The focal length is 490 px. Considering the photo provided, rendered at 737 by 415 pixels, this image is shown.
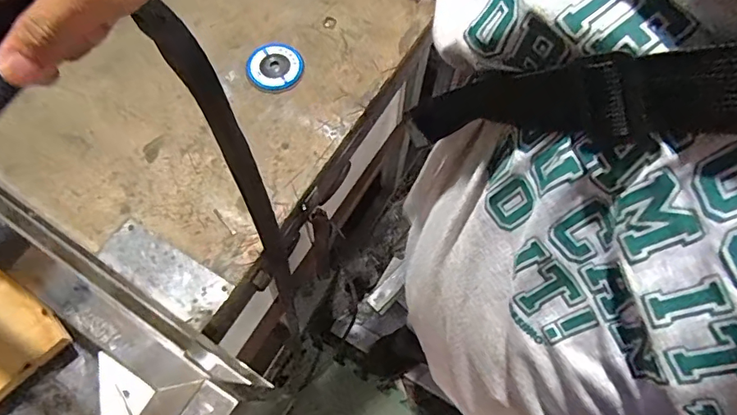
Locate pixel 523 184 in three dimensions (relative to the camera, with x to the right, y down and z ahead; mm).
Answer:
(86, -13, 271)

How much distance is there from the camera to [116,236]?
691 millimetres

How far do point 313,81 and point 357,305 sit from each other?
0.809m

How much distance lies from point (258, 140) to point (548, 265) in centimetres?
57.5

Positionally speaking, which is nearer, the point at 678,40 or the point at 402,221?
the point at 678,40

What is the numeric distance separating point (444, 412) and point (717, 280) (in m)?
1.316

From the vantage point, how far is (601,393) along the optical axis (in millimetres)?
262

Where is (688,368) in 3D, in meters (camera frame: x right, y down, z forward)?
(0.130, 0.066, 0.199)

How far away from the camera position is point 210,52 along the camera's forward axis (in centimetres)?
80.6

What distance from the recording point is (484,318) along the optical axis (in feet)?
1.052

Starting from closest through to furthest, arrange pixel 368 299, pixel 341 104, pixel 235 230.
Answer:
pixel 235 230 < pixel 341 104 < pixel 368 299

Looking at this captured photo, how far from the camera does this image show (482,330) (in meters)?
0.325

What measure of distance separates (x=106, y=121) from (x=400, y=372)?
39.28 inches

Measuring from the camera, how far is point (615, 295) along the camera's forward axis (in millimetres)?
240

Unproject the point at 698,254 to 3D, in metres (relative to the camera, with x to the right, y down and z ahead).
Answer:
(0.131, 0.019, 0.193)

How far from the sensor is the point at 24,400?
0.611m

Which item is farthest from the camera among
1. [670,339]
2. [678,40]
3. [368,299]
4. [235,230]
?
[368,299]

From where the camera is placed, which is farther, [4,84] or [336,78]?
[336,78]

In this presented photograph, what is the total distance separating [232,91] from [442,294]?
57.7 centimetres

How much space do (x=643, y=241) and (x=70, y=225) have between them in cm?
72.4

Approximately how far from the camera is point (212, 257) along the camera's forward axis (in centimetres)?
68.4

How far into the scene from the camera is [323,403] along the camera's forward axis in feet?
4.356

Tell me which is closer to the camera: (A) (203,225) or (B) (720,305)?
(B) (720,305)
